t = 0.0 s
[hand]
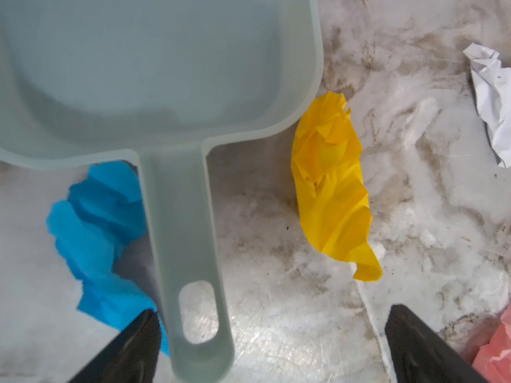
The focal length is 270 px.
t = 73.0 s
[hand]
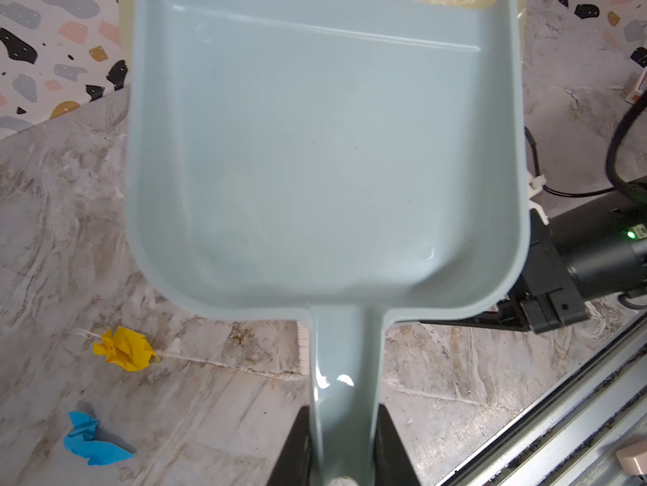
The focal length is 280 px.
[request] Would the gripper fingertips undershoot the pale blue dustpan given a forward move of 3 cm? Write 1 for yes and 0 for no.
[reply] 1
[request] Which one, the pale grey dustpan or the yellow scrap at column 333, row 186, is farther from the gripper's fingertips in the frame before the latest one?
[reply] pale grey dustpan
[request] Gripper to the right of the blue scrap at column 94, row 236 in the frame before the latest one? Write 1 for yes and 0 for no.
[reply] 1
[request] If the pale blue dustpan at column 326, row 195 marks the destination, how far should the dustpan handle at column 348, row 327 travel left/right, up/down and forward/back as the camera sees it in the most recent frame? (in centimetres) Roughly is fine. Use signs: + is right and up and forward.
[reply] -1, 4, 2
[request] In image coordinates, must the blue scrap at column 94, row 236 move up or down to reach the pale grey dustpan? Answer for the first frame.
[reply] up
